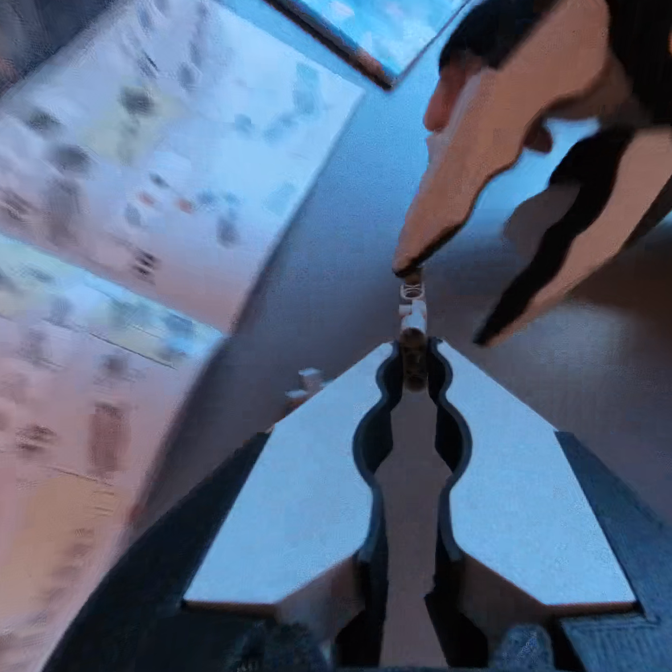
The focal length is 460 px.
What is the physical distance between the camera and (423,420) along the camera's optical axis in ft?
0.74

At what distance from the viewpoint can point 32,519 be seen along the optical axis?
0.596ft

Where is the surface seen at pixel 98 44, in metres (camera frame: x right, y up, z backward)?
(-0.110, 0.140, -0.272)

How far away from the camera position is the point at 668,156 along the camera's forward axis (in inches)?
5.98

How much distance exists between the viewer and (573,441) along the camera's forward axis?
8.3 cm

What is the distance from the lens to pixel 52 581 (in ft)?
0.58

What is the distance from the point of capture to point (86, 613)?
0.07 metres

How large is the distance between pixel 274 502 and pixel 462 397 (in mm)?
47

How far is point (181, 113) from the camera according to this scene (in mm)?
266

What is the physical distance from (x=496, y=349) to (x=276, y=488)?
0.643ft

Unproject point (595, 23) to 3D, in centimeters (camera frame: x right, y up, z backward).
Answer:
(8.0, 9.3, -13.7)

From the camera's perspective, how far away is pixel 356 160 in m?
0.28

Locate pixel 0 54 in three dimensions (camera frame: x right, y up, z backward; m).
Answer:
(-0.129, 0.110, -0.230)

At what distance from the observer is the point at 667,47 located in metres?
0.14

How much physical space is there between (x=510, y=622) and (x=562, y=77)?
151mm
